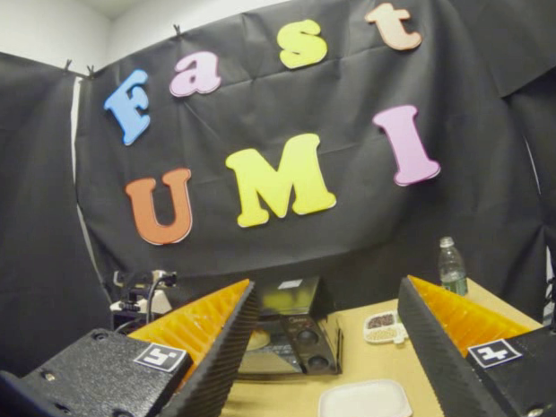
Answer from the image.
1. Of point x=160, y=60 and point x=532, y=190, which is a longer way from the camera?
That's point x=160, y=60.
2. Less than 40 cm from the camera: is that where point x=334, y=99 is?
No.
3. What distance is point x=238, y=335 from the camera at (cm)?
It's about 12.3 cm away.
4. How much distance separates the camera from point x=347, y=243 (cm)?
Around 92.9 cm.
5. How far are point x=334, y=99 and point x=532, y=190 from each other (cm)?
Close to 84.1 cm.
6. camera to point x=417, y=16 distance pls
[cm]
Depth: 83.0 cm.
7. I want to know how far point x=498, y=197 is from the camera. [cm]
The depth is 77.8 cm.
